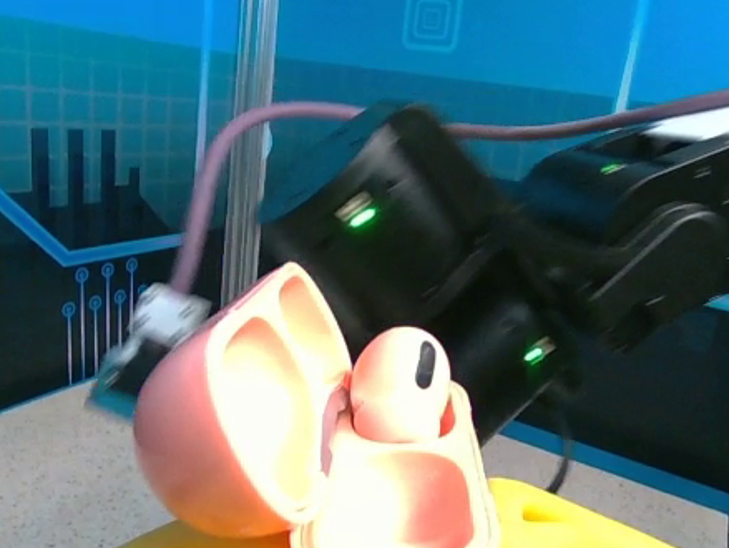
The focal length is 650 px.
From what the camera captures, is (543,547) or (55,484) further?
(55,484)

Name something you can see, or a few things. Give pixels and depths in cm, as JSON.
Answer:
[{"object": "salmon charging case", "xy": [394, 543], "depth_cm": 6.7}]

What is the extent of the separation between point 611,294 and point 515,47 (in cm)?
61.5

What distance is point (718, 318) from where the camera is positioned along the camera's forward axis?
0.69 m

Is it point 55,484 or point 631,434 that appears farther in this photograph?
point 631,434

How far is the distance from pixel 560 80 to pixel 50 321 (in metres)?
0.65

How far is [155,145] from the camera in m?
0.83

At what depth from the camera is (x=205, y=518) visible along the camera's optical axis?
0.06 meters

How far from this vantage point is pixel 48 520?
1.784ft

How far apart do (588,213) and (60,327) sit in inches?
27.79

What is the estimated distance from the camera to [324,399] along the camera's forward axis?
86 mm

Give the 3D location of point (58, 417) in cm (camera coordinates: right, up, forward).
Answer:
(-32.7, -15.4, 70.1)

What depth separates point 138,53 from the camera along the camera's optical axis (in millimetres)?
780

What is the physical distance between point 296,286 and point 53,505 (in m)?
0.57

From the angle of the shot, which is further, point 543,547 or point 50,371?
point 50,371

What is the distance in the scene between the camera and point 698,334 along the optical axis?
0.70 meters

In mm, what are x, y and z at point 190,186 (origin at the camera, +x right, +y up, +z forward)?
(-238, 119, 898)

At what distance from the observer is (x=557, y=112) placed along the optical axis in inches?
29.20
